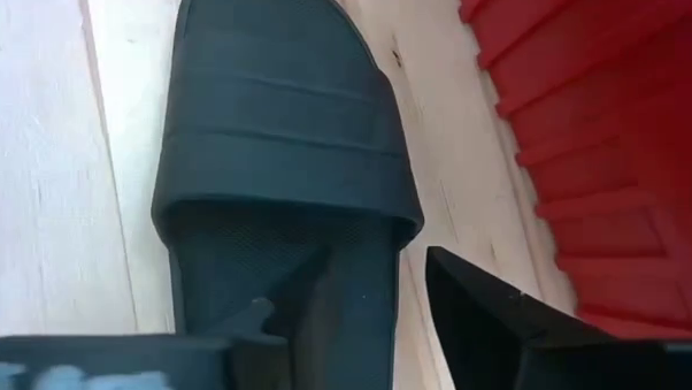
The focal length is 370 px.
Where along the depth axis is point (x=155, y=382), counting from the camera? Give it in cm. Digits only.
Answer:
3.6
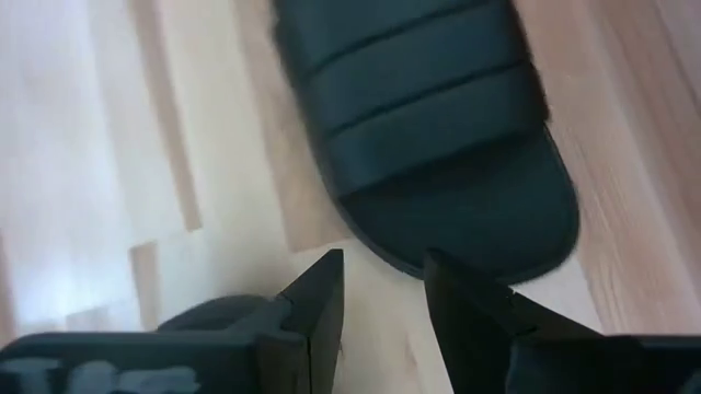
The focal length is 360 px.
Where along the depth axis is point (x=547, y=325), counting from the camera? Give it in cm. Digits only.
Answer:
6.1
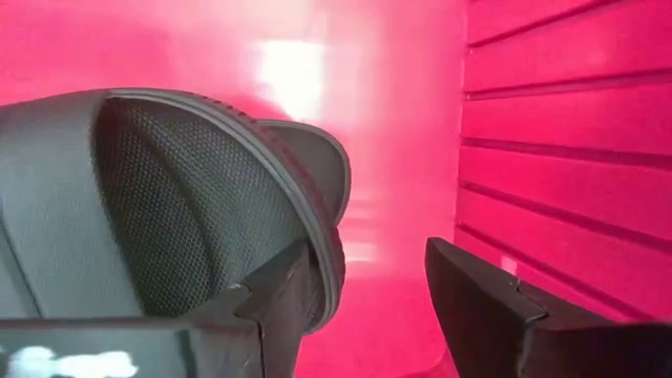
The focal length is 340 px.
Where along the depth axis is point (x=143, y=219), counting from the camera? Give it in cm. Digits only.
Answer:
11.3
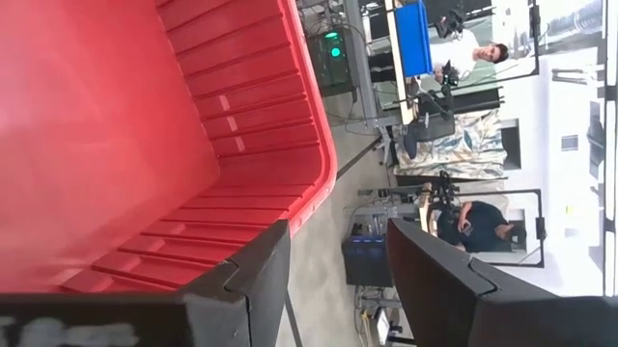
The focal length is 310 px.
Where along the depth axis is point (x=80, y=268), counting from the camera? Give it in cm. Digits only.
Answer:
33.2
